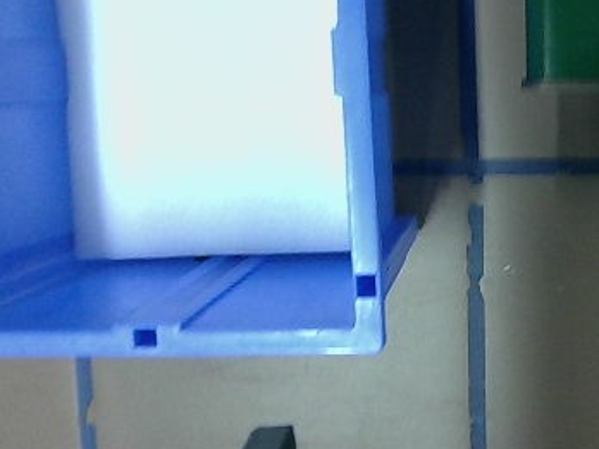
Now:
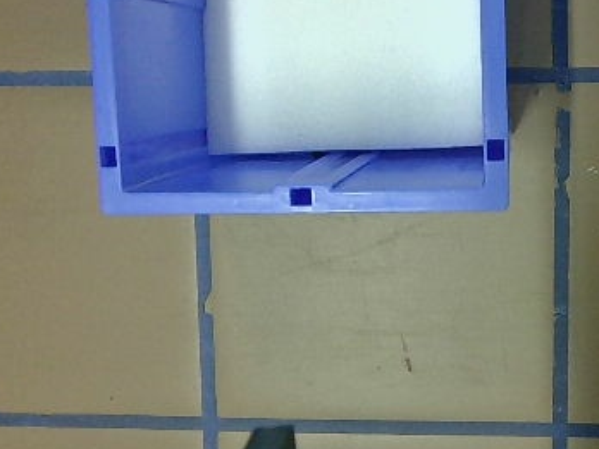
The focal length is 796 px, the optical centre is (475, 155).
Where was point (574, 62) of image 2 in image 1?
[485, 153]
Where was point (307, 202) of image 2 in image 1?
[152, 343]
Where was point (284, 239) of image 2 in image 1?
hidden
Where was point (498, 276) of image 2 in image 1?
[407, 383]
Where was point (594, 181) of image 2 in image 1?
[510, 281]
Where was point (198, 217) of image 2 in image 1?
hidden
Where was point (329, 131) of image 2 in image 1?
[210, 234]
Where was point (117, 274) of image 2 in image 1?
out of view
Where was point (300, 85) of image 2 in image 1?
[177, 183]
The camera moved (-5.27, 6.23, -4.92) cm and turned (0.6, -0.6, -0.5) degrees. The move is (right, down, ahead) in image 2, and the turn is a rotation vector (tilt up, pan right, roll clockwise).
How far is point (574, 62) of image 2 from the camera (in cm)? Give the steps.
In image 1: (485, 153)
Lens distortion: small
Corrected for the turn = (485, 153) rotated by (-0.6, 0.6, 0.5) degrees = (493, 161)
Parallax in y = 161 - 62 = 99 px
Pixels from centre = 161 - 155 = 6 px
Depth = (focal length · move down - pixels from centre · move ahead) / parallax = (796 · 6.23 - 6 · (-4.92)) / 99 = (4959.08 - (-29.52)) / 99 = 4988.6 / 99 = 50.4 cm
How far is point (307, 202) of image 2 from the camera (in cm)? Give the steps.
In image 1: (152, 343)
Lens distortion: small
Corrected for the turn = (152, 343) rotated by (-0.6, 0.6, 0.5) degrees = (159, 348)
Parallax in x = 159 - 307 = -148 px
Pixels from centre = 159 - 475 = -316 px
Depth = (focal length · move right - pixels from centre · move ahead) / parallax = (796 · (-5.27) - (-316) · (-4.92)) / (-148) = (-4194.92 - 1554.72) / (-148) = -5749.64 / (-148) = 38.8 cm
